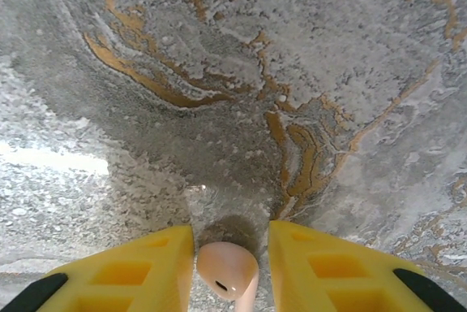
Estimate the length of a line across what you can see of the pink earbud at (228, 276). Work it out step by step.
Physical span ≈ 1.9 cm
Edges: (197, 271), (258, 281)
Apparent span = √((258 - 197)² + (281 - 271)²) = 62 px
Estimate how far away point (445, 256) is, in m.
0.10
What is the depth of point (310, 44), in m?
0.07
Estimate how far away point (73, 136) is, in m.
0.08
